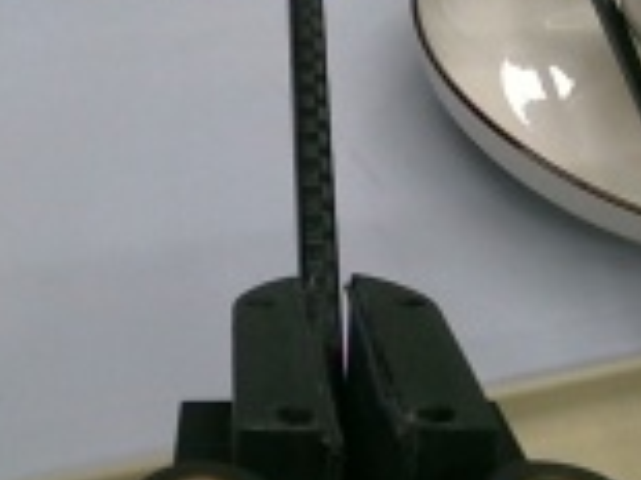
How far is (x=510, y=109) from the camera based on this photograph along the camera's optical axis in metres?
0.300

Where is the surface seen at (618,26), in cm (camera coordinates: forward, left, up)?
(28.6, -8.9, 6.4)

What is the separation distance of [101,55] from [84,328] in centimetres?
11.8

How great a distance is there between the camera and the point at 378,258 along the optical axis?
25.5 cm

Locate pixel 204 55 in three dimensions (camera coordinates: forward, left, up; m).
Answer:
(0.311, 0.041, 0.063)

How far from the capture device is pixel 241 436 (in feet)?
0.241

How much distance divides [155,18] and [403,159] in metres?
0.107

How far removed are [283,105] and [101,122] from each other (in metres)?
0.059

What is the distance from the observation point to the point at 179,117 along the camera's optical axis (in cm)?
28.6

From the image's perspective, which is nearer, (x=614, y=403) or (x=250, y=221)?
(x=614, y=403)

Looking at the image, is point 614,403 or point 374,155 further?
point 374,155

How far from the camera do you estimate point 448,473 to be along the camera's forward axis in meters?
0.073

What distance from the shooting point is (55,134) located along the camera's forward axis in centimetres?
27.2

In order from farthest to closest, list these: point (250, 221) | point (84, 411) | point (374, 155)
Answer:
point (374, 155) > point (250, 221) > point (84, 411)

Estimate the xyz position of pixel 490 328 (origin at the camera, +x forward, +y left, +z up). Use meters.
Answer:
(0.243, -0.044, -0.024)

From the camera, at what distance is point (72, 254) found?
23.9 cm

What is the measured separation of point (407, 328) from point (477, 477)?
0.020 m

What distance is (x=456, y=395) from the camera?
78 mm

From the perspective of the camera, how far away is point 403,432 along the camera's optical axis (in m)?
0.074

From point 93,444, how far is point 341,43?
0.181 meters

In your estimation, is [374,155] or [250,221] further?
[374,155]

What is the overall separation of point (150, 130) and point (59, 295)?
0.235 ft

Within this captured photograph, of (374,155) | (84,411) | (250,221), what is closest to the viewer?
(84,411)
